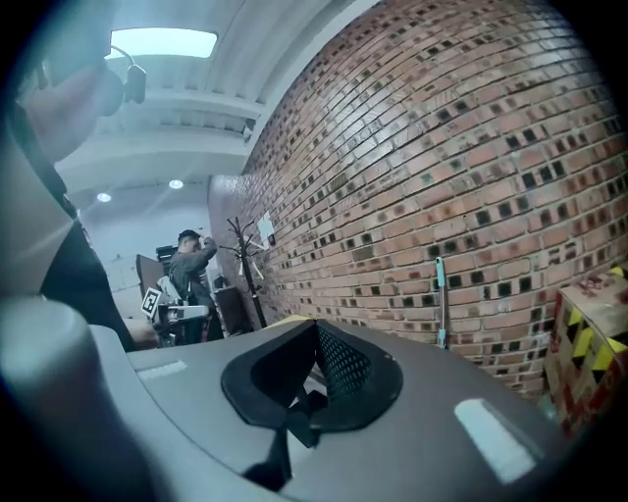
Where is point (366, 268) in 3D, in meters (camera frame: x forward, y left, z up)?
(0.660, -0.237, -0.090)

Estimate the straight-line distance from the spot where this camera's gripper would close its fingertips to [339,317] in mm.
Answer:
828

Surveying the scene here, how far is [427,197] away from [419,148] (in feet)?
0.60

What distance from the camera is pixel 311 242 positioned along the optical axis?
0.91 m

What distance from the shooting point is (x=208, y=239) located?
1.12 meters

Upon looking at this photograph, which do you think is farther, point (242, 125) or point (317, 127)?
point (242, 125)

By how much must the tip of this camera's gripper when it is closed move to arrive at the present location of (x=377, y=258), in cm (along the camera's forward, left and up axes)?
(50.6, -27.6, 1.1)

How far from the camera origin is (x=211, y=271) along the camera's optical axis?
13.450 feet

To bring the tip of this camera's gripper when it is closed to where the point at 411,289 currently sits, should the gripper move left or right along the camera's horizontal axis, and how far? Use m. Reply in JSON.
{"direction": "right", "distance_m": 0.389}

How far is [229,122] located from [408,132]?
78.08 inches

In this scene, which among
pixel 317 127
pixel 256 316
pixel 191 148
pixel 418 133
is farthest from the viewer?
pixel 256 316

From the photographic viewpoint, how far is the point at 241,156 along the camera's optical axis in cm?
149.2

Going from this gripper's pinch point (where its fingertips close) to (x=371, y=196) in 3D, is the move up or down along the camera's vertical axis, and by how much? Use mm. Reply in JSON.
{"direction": "up", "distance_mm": 274}

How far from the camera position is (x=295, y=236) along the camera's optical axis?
1.03m

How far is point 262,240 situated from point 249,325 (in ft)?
7.21

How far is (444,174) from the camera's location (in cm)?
36.6

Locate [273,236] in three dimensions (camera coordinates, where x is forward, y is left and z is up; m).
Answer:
(1.278, 0.371, 0.106)

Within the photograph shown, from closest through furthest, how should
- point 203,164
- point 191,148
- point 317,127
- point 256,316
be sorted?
point 317,127, point 191,148, point 203,164, point 256,316

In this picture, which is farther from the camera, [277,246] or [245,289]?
[245,289]

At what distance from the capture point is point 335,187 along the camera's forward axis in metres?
0.71

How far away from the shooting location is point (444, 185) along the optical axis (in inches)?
14.84

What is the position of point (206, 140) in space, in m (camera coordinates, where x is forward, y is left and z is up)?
(1.232, 1.235, 1.231)

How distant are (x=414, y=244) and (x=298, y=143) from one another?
905 millimetres

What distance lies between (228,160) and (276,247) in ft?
4.18

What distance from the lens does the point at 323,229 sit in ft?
2.70

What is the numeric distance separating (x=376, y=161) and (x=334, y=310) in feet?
2.69

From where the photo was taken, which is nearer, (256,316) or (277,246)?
(277,246)
